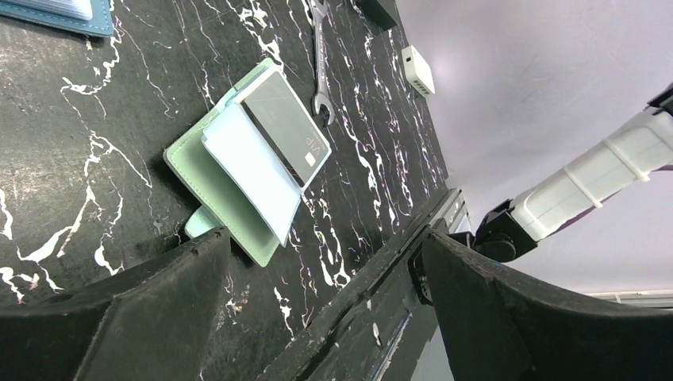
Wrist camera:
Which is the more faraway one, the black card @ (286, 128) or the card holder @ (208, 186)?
My answer is the black card.

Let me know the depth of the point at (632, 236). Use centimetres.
About 65.6 centimetres from the camera.

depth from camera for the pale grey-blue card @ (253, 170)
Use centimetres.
23.6 centimetres.

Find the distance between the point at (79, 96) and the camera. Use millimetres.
179 millimetres or so.

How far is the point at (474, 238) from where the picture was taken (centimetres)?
Looks like 52.5 centimetres.

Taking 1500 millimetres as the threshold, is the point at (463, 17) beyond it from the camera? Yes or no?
no

